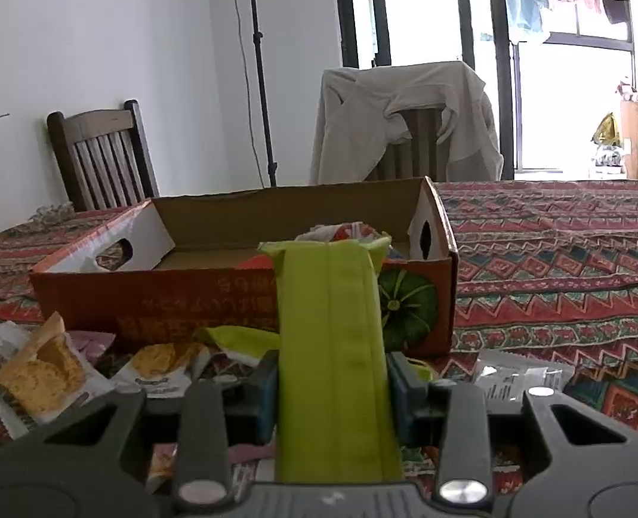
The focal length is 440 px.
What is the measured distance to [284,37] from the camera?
6.050 feet

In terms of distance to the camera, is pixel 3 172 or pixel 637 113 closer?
pixel 3 172

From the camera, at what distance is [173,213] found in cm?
51.7

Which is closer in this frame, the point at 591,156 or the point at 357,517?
the point at 357,517

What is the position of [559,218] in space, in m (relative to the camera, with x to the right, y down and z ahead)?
(0.306, -0.052, 0.506)

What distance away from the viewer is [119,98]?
120.6cm

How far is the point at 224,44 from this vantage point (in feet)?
6.14

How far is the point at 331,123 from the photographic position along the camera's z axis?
4.110 feet

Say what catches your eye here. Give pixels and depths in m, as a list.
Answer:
- long green packet (331, 346): 0.120 m
- open cardboard box (239, 298): 0.279 m

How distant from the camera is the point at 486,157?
1143 mm

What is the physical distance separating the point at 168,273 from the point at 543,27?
2671 mm

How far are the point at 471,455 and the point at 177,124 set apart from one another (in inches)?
67.60

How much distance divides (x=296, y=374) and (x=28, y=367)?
193mm

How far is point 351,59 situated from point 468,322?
6.218 ft

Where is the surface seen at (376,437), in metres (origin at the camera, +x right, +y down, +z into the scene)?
(0.014, 0.043, 0.102)

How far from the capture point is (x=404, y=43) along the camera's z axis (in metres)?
1.94

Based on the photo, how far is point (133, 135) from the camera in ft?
4.08

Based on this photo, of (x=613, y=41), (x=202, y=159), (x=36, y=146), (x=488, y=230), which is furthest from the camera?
(x=613, y=41)
